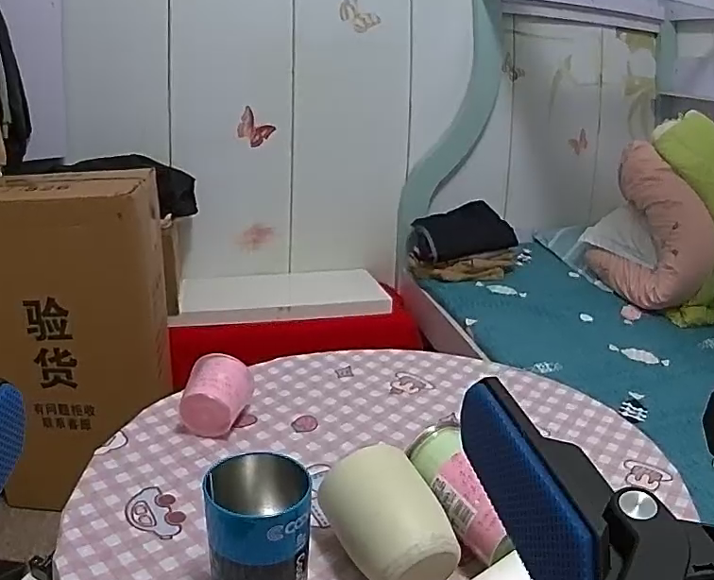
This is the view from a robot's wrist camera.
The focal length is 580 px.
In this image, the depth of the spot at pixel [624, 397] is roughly 1.16 metres.
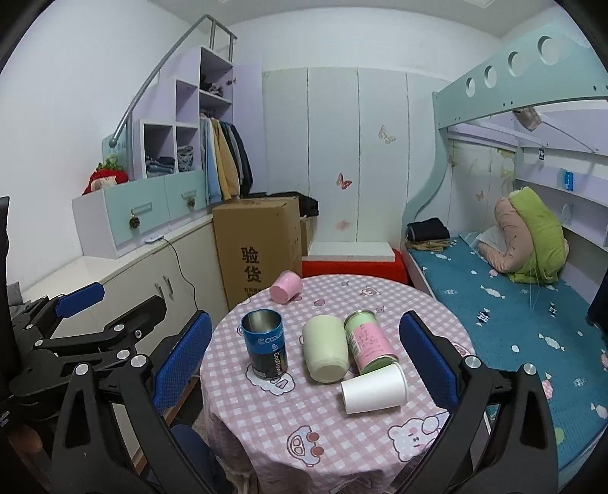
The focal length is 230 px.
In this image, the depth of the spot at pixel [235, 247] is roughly 1.30 metres.
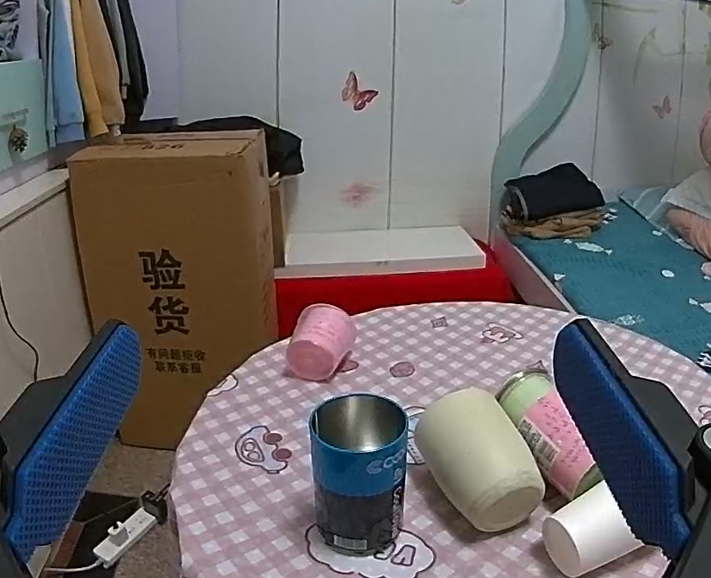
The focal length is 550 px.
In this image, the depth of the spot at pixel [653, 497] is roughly 0.07 metres.
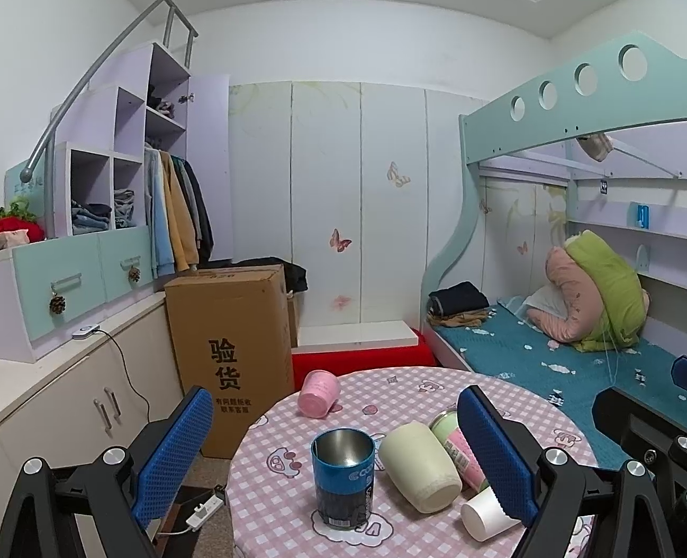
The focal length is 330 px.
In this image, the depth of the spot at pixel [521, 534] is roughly 0.24 metres.
